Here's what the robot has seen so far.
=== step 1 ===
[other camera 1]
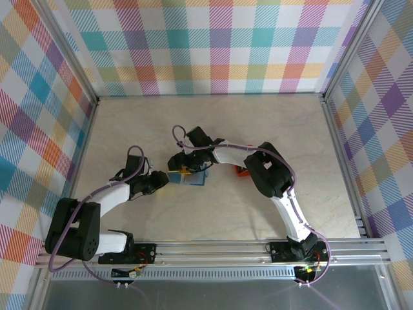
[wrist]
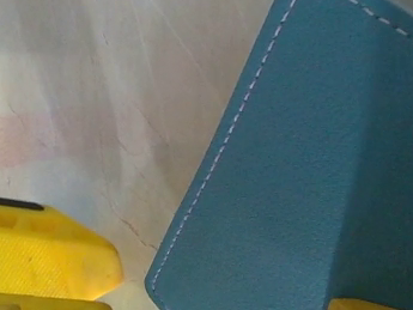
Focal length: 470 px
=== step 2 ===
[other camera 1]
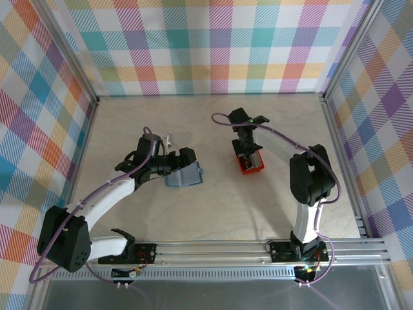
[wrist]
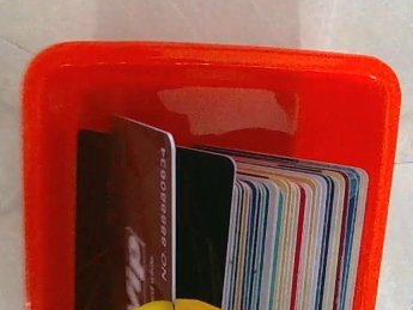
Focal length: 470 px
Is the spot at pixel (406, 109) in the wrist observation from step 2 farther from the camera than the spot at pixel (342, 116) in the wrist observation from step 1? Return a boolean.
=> true
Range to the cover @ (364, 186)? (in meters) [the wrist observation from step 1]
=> 0.084
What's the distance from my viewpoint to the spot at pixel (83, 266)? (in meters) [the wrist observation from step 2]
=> 0.137
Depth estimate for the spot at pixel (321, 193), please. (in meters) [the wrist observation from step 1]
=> 0.090
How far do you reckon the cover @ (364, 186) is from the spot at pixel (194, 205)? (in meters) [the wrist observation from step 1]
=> 0.043
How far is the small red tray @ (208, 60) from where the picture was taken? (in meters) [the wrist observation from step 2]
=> 0.148
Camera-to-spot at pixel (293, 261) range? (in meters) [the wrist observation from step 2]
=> 0.124
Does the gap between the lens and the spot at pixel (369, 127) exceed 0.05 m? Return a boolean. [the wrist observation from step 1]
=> true
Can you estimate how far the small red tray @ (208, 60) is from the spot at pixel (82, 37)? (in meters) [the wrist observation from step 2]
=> 0.040
